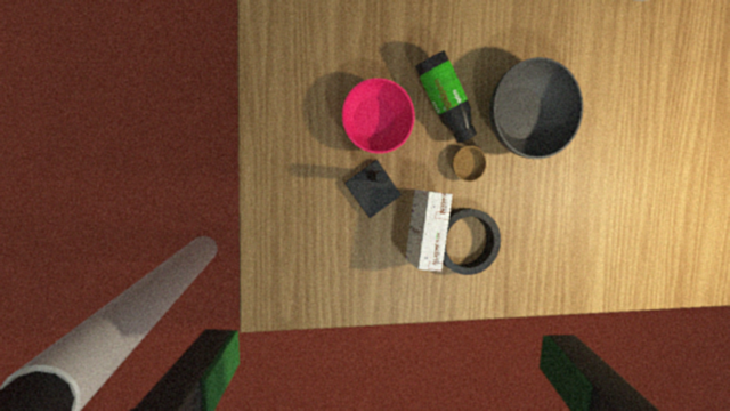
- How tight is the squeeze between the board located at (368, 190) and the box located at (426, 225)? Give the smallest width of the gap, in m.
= 0.02
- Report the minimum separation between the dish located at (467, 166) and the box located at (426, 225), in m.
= 0.03
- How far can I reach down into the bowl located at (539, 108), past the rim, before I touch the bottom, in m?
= 0.04
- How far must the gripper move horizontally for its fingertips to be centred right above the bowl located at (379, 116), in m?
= 0.15
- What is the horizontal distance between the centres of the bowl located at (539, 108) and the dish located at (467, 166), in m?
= 0.11
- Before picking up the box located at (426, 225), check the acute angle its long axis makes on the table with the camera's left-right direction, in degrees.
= 83
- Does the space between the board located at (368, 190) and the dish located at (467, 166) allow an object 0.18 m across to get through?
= nope
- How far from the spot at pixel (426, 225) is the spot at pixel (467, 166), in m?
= 0.13
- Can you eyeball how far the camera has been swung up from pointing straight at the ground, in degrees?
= 12
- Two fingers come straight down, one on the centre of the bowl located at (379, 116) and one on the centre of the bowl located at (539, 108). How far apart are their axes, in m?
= 0.22
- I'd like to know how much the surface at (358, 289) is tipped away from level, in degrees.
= 0
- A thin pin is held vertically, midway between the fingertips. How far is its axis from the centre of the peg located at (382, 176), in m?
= 0.09
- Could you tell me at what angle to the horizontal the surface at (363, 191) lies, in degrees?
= 0
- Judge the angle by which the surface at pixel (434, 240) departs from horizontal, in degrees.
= 0
